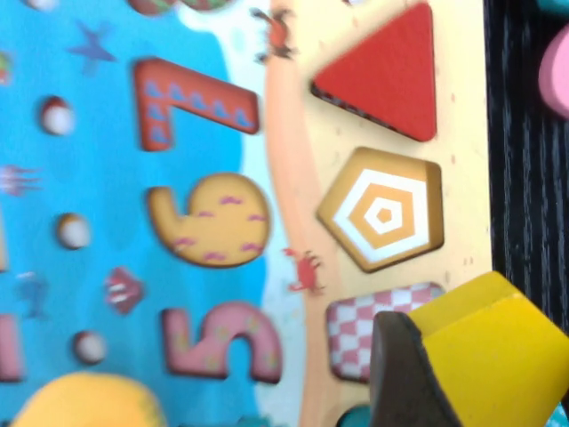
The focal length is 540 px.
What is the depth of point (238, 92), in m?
0.15
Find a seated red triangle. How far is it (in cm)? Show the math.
Location: (382, 80)
Edge pixels: (317, 76), (434, 71)
Apparent span = √((434 - 317)² + (76 - 71)²) = 117 px
Real span ≈ 3.0 cm
Depth = focal length × real span / apparent span = 540 × 3.0 / 117 = 13.8 cm
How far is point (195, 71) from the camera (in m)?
0.16
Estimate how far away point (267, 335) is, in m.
0.16
